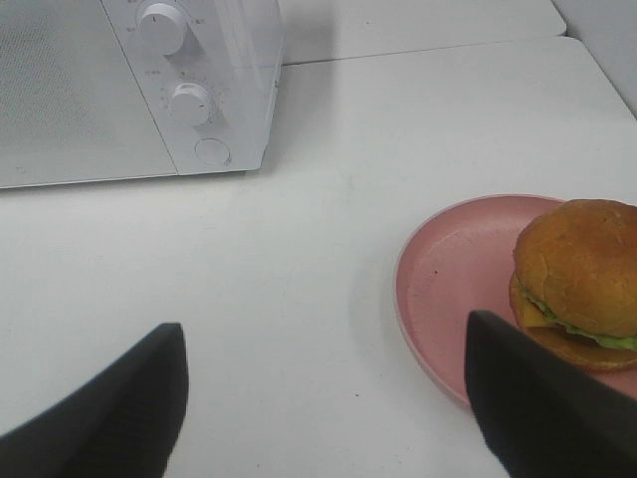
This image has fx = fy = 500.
Measured sideways from the fingers, the position of the burger is 6.6in to the right.
Only counting the approach direction, the pink plate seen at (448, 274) is forward of the fingertip plane by 10.8in.
The pink plate is positioned to the gripper's right.
Projected onto the approach axis, the distance from the fingertips to the burger comes to 6.8in.
